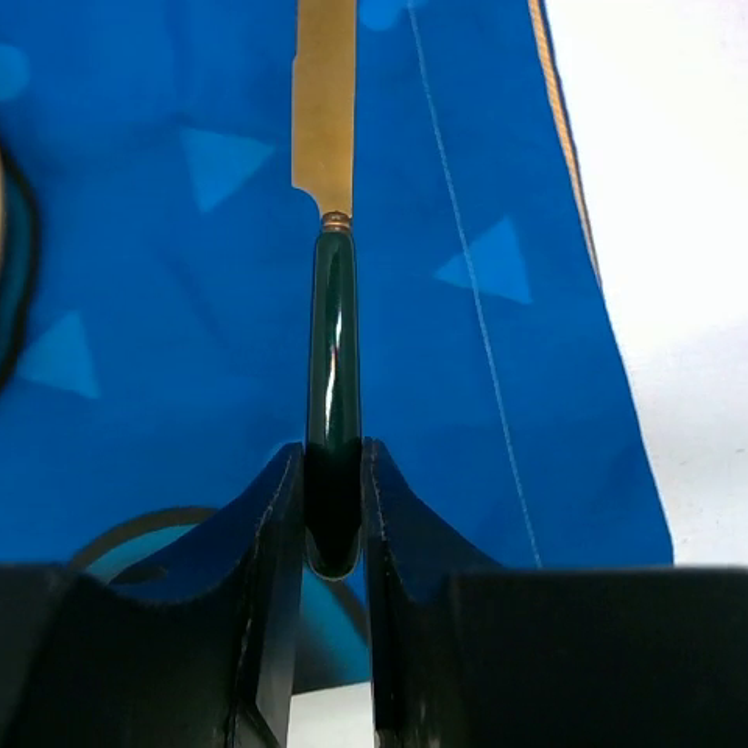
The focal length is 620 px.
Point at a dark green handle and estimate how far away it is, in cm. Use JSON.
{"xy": [331, 427], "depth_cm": 14.4}
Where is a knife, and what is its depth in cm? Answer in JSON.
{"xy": [324, 77], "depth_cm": 14.6}
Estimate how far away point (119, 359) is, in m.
0.218
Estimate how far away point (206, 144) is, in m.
0.219
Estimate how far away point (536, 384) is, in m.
0.211
